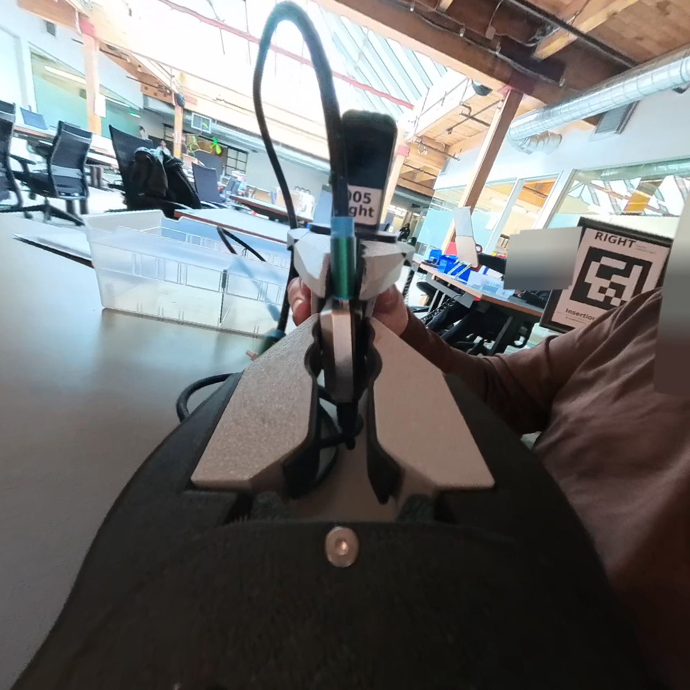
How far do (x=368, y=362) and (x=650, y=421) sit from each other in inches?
11.86

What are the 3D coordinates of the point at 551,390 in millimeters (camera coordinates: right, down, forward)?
(264, 59, 370)

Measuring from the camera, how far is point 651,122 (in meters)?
3.091

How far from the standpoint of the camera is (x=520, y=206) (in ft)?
15.980

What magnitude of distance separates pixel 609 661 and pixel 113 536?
0.082m

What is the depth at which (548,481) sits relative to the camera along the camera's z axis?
0.064 metres

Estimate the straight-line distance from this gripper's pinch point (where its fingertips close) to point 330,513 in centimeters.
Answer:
13.4

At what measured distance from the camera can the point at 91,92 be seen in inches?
196.40

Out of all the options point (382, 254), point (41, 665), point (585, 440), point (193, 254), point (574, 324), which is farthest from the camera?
point (574, 324)

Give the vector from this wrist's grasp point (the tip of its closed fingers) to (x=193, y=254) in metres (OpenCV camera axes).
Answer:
(-0.173, -0.088, 0.180)

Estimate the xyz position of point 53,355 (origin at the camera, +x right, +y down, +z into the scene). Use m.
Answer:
(-0.255, 0.010, 0.253)

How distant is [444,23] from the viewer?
3.133 metres

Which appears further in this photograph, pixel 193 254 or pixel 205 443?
pixel 193 254

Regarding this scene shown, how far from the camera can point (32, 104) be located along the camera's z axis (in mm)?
4651

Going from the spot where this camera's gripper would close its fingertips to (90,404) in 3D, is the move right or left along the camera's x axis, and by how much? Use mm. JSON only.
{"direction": "left", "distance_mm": 192}

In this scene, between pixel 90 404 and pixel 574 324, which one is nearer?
pixel 90 404

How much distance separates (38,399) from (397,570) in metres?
0.280

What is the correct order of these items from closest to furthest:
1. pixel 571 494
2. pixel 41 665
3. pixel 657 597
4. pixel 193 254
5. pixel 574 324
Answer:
pixel 41 665
pixel 657 597
pixel 571 494
pixel 193 254
pixel 574 324

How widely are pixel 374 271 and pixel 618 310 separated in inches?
14.38

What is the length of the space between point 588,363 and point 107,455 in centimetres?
45.8

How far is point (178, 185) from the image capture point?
1788mm

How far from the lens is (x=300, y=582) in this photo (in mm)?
46

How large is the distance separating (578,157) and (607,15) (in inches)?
60.15

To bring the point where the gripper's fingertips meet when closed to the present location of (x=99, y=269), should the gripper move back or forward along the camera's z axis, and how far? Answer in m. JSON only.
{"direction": "forward", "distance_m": 0.173}

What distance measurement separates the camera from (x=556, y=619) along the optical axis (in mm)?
42

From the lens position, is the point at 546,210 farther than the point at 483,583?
Yes

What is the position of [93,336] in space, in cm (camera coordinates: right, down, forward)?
(-25.4, -0.8, 29.3)
